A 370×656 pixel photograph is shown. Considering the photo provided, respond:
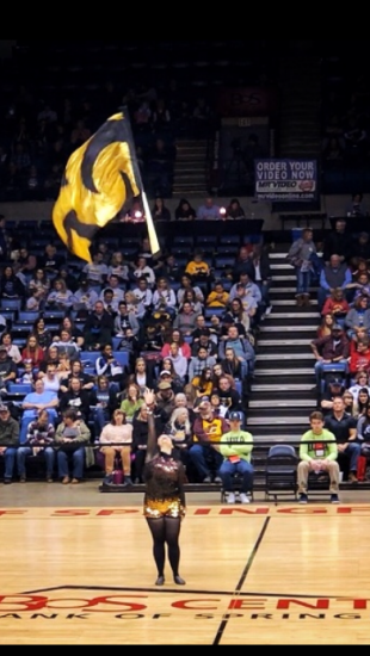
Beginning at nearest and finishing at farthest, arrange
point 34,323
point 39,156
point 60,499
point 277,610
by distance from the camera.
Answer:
point 277,610 < point 60,499 < point 34,323 < point 39,156

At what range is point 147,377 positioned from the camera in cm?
2249

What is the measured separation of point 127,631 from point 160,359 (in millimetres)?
11204

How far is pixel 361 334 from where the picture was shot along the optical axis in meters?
22.7

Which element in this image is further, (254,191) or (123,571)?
(254,191)

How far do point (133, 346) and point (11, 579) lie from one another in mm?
9891

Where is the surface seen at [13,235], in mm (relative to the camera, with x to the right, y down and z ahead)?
(-3233, -1746, 28273)

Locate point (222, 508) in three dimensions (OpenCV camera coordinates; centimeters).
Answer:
(48, 232, 1925)

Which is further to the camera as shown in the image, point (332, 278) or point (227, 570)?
point (332, 278)

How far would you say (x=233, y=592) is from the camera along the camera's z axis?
1335 cm

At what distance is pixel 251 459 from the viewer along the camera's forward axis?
20983 millimetres

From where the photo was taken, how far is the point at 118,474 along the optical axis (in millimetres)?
20674

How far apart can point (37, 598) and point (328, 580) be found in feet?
8.85

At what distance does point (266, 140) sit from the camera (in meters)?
32.1

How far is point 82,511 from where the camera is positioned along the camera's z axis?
1901cm

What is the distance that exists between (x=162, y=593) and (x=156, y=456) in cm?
136

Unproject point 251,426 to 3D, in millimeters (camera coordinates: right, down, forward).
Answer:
(997, 1482, 22565)

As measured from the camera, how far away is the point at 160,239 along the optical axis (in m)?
27.8

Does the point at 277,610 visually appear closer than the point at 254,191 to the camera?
Yes

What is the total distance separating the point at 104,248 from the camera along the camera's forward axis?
2656cm

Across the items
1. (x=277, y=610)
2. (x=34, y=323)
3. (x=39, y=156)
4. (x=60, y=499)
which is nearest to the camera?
(x=277, y=610)

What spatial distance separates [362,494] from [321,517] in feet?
6.08

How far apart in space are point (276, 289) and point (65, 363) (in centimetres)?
549
